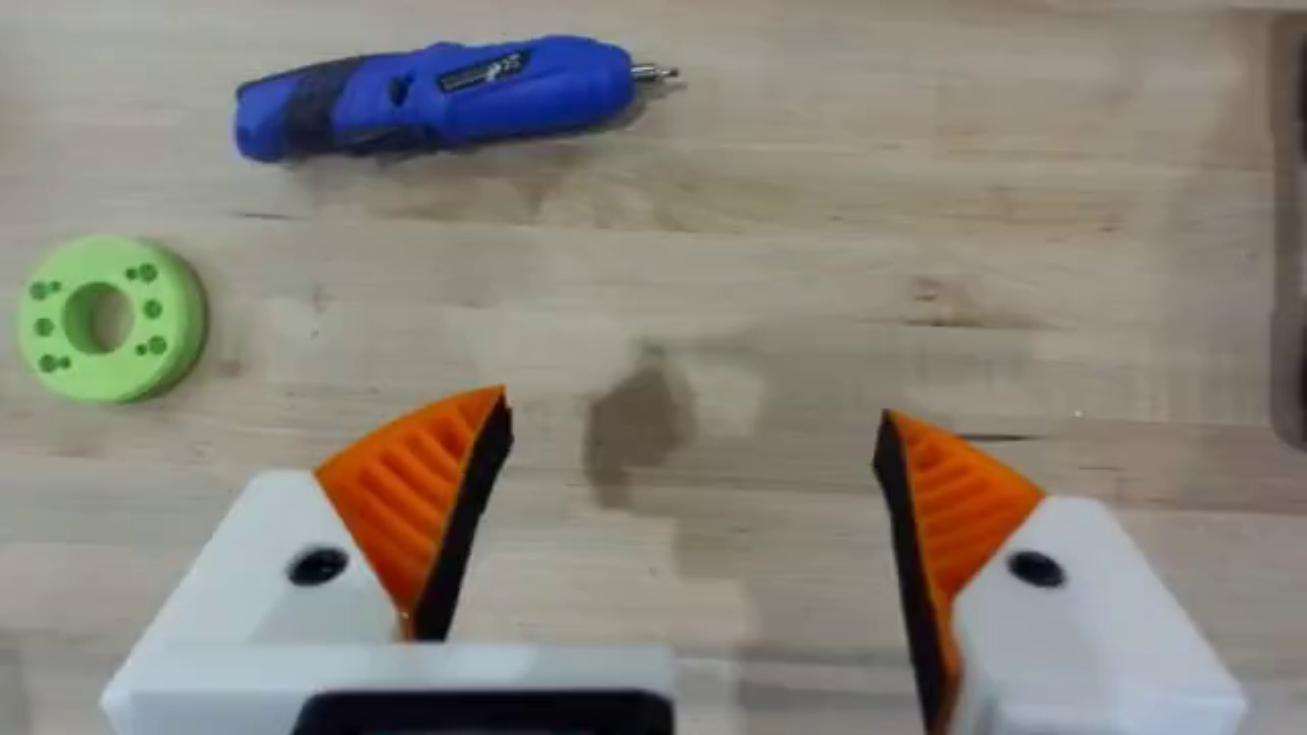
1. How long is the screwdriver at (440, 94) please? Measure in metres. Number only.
0.229
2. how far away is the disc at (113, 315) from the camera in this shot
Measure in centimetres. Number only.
40.4
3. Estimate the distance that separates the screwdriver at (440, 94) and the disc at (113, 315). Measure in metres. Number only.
0.219
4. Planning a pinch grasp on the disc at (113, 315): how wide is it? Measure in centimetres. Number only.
9.6
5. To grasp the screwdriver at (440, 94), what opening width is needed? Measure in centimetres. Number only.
5.3
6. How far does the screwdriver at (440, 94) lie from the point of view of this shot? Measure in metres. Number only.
0.369
